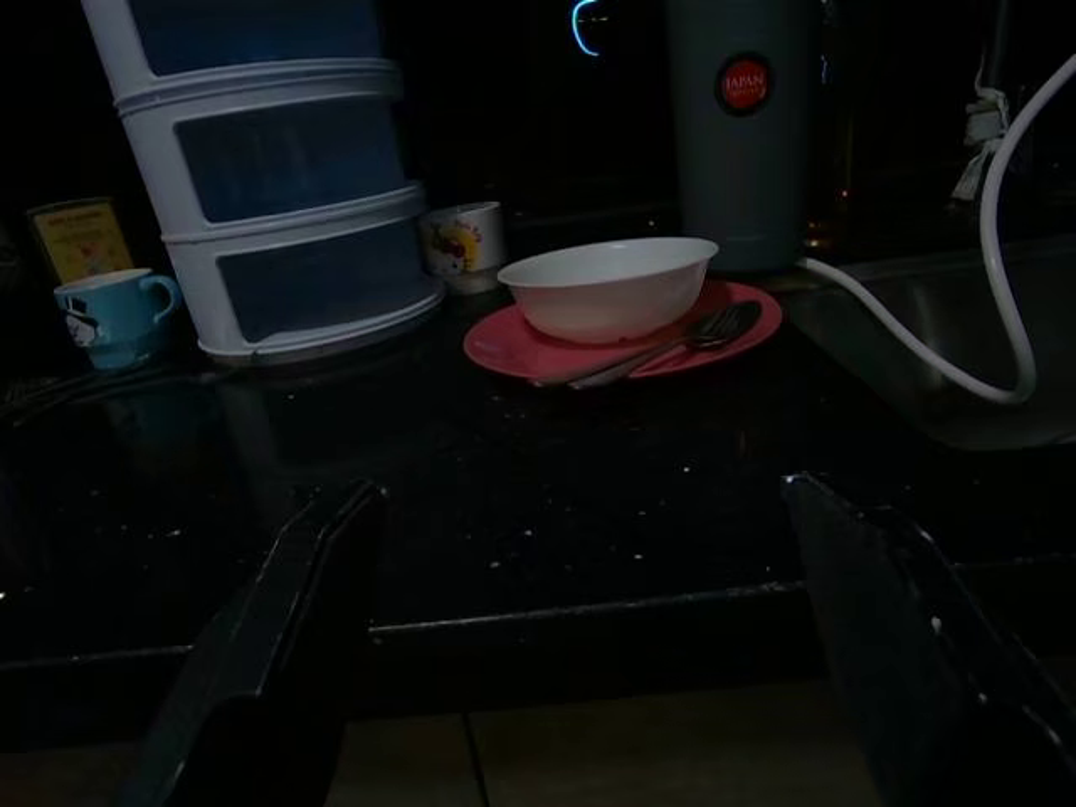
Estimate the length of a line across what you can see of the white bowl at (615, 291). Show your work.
Physical size ≈ 12.4 cm
Edge pixels: (517, 302), (701, 282)
Size in pixels = √((701 - 517)² + (302 - 282)²) = 185 px
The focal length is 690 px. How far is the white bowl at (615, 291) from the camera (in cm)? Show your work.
Depth = focal length × physical size / size in pixels = 690 × 12.4 / 185 = 46.2 cm
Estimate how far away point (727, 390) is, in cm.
38.3
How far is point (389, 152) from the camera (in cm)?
62.3
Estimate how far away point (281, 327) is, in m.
0.581
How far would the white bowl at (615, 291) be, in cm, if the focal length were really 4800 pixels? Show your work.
Depth = focal length × physical size / size in pixels = 4800 × 12.4 / 185 = 321.7 cm
